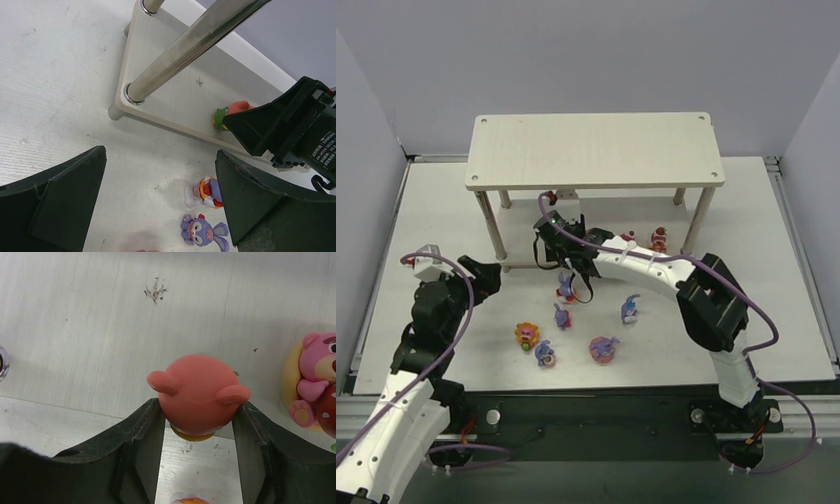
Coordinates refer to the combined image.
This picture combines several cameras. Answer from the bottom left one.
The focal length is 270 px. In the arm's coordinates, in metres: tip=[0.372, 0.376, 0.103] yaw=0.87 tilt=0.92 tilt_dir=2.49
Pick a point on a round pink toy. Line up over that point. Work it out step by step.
Round pink toy: pixel (198, 391)
Going straight down, the gripper lands at: (195, 392)
Error right in the picture ≈ 0.004 m
Error up in the picture ≈ 0.003 m
Picture right, in the arm's axes = (cos(yaw), sin(yaw)) = (cos(0.87), sin(0.87)) = (0.645, 0.764)
Picture up, in the arm's axes = (-sin(yaw), cos(yaw)) = (-0.764, 0.645)
Move = error right × picture right + error up × picture up = 0.004 × (0.645, 0.764) + 0.003 × (-0.764, 0.645) = (0.000, 0.005) m
New position = tip + move = (0.372, 0.376) + (0.000, 0.005) = (0.372, 0.381) m
Distance to move = √(0.000² + 0.005²) = 0.005 m
Lined up to begin with (within 0.02 m)? 0.005 < 0.02, so yes
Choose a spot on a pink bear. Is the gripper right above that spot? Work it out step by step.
Pink bear: pixel (334, 380)
Going straight down, the gripper lands at: (195, 392)
Error right in the picture ≈ 0.074 m
Error up in the picture ≈ 0.008 m
Picture right, in the arm's axes = (cos(yaw), sin(yaw)) = (cos(0.87), sin(0.87)) = (0.645, 0.764)
Picture up, in the arm's axes = (-sin(yaw), cos(yaw)) = (-0.764, 0.645)
Move = error right × picture right + error up × picture up = 0.074 × (0.645, 0.764) + 0.008 × (-0.764, 0.645) = (0.042, 0.062) m
New position = tip + move = (0.372, 0.376) + (0.042, 0.062) = (0.414, 0.438) m
Distance to move = √(0.042² + 0.062²) = 0.075 m
Lined up (within 0.02 m)? 0.075 ≥ 0.02, so no
